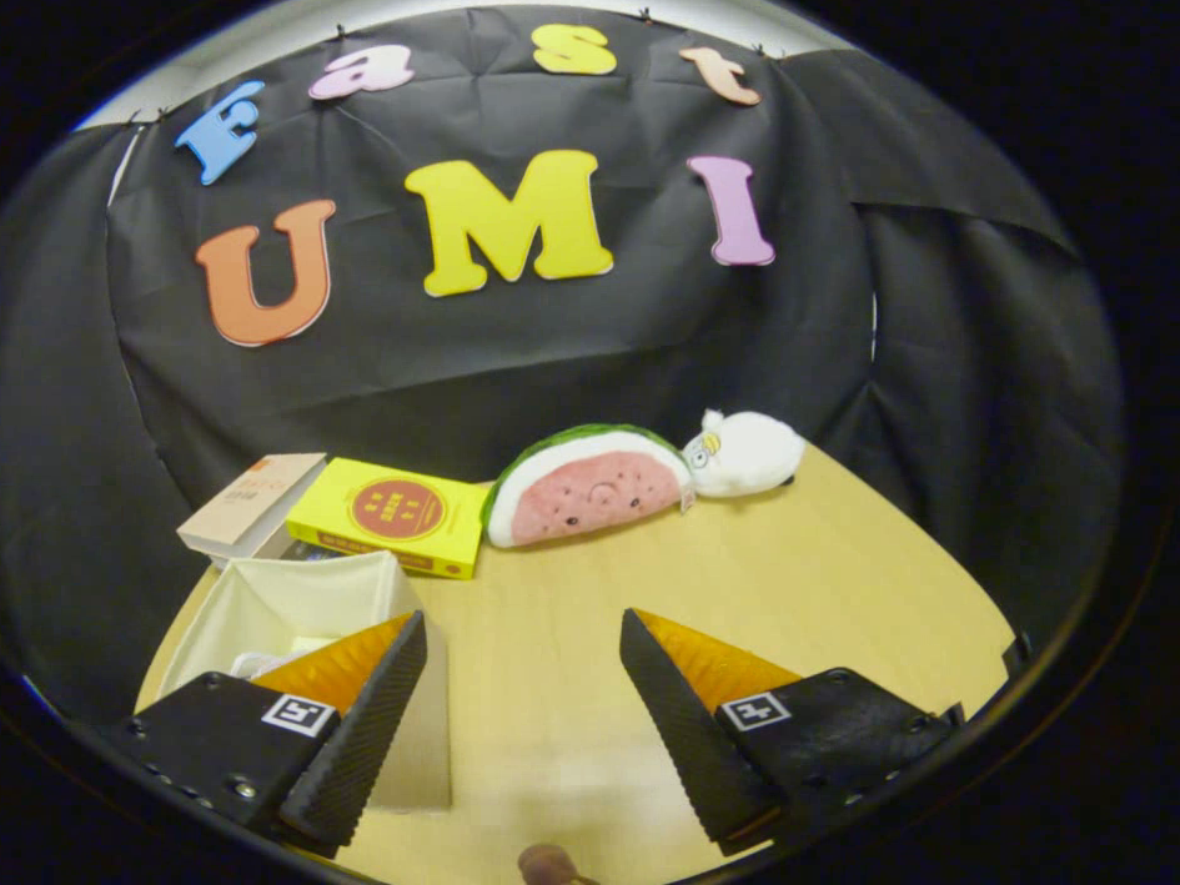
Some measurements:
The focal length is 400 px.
Tell me the actual length of the watermelon plush at (601, 474). (Unit: cm)
~27.6cm.
Any idea how far the storage box at (285, 606) is from the white plush toy at (746, 452) in cm?
~62.4cm.
